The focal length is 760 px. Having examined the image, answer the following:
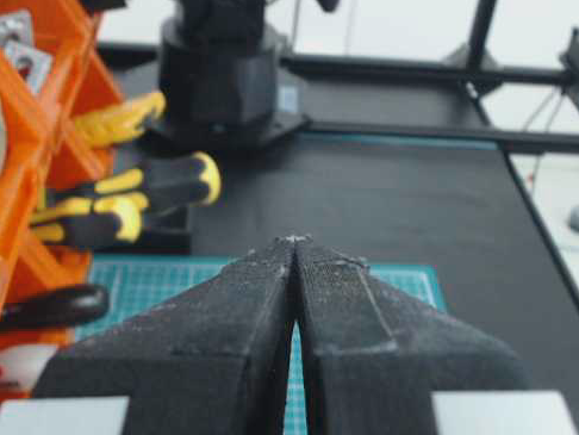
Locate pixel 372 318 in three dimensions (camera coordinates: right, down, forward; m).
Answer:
(0.010, 0.012, 0.089)

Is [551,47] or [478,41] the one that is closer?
[478,41]

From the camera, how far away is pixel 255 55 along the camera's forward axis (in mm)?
724

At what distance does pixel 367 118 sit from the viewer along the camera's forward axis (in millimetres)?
830

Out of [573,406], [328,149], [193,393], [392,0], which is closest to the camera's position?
[193,393]

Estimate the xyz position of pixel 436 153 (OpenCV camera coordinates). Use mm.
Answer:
(153, -67, 787)

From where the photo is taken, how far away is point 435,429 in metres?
0.065

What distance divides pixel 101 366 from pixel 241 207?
609 mm

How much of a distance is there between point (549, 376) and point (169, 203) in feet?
1.066

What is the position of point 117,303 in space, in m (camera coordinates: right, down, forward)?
(-0.129, 0.065, 0.573)

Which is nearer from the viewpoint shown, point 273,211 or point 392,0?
point 273,211

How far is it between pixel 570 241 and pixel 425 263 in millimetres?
1395

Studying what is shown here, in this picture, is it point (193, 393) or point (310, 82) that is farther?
point (310, 82)

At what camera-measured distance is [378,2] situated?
72.65 inches

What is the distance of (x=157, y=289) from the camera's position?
58.9 cm

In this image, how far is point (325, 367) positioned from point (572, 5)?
2007mm

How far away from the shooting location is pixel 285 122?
773 mm

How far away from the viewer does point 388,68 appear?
0.914 metres

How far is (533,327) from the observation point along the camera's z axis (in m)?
0.597

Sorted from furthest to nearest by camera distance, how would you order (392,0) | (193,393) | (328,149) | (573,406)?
1. (392,0)
2. (328,149)
3. (573,406)
4. (193,393)

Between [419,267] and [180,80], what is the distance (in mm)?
294

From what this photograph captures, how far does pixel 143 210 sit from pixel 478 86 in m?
0.639

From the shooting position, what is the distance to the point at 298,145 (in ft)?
2.528
